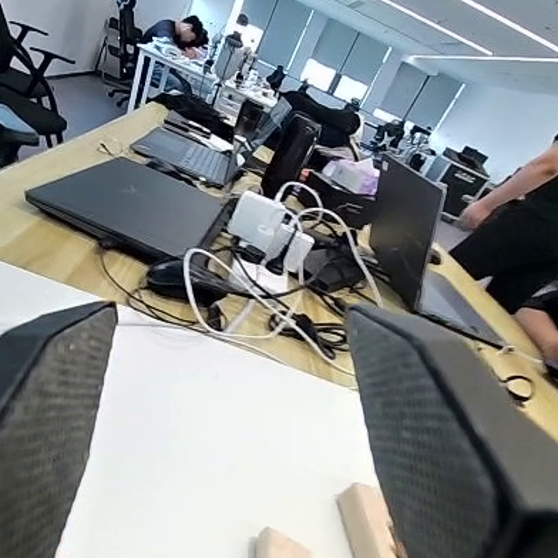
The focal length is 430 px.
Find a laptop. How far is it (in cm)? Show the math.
Location: (128, 198)
Endpoints: (68, 177), (211, 244)
Span in the image = sqrt((211 - 68)^2 + (244 - 177)^2) = 158 px
Actual span: about 24.3 cm
Depth = focal length * actual span / span in the image = 430 * 24.3 / 158 = 66.1 cm
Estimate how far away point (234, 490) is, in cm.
33.4
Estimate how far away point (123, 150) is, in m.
0.974
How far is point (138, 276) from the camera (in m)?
0.547
